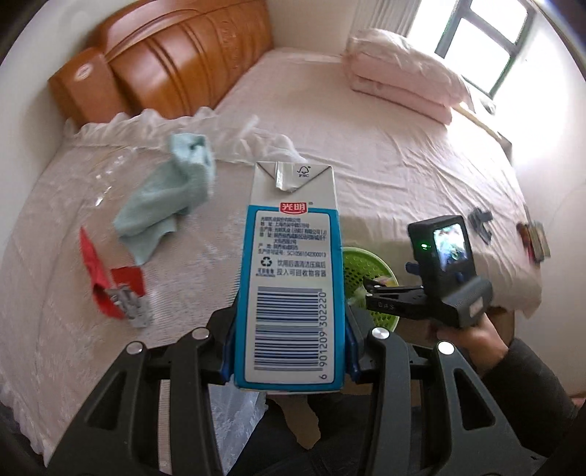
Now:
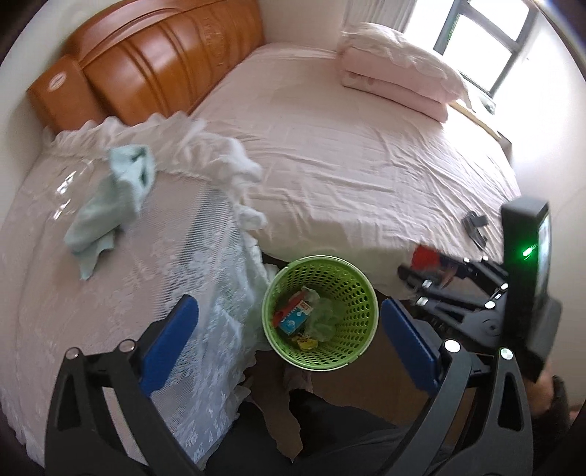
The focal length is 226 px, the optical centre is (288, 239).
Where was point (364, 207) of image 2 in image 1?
[382, 204]
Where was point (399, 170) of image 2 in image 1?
[410, 170]
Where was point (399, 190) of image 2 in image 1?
[412, 189]
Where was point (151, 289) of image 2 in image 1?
[225, 269]
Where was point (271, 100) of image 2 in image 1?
[287, 103]
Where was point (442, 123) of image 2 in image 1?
[446, 126]
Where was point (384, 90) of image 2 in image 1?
[391, 95]
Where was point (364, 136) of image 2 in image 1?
[377, 138]
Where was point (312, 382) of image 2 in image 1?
hidden
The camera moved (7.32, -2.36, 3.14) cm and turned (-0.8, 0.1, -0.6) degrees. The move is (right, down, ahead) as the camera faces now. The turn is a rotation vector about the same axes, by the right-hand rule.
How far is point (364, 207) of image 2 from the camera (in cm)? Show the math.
Same point in image 1: (382, 204)
Lens distortion: too large to triangulate
Depth by eye ≈ 63.3 cm
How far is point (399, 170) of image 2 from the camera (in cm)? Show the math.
Same point in image 1: (410, 170)
Lens distortion: too large to triangulate
Depth by eye ≈ 72.5 cm
